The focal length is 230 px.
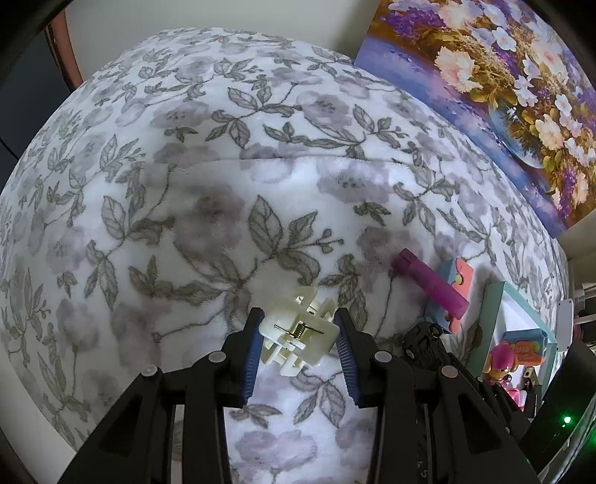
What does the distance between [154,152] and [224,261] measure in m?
0.138

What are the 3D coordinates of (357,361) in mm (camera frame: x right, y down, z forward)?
(22, 39, 77)

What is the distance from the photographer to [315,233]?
0.592 ft

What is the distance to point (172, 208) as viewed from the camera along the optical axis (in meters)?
0.166

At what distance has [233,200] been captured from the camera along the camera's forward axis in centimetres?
17.6

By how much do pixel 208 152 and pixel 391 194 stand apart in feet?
0.585

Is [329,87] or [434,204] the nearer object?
[434,204]

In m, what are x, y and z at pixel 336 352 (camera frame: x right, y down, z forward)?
(0.030, 0.073, 0.159)

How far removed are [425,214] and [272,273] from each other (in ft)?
0.534

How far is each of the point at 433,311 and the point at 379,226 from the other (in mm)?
89

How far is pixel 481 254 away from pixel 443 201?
8.0 cm

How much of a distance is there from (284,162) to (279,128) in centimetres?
5.8

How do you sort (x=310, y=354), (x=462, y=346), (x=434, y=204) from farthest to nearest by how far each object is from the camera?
(x=434, y=204), (x=462, y=346), (x=310, y=354)

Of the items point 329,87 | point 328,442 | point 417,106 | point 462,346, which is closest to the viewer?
point 328,442

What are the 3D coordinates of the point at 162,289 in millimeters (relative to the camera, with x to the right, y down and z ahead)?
(-101, 25, 150)

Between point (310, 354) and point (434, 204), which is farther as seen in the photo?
point (434, 204)

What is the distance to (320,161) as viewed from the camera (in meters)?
0.184

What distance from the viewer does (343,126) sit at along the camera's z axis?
21.9cm

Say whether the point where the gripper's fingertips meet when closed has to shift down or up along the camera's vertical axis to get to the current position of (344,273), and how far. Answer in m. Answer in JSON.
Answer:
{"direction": "up", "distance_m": 0.021}

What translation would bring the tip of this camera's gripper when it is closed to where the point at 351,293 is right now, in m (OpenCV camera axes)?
(0.043, -0.006, 0.042)

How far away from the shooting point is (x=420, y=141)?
0.236 meters

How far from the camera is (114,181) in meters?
0.162

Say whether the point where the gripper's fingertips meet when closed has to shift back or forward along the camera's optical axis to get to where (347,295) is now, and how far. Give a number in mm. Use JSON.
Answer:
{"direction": "forward", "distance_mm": 41}

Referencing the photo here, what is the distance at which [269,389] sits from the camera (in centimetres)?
14.5

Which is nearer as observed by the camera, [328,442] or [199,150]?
[328,442]

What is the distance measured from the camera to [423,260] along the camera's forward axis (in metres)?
0.191

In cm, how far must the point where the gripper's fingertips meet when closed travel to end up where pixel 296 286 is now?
3.9
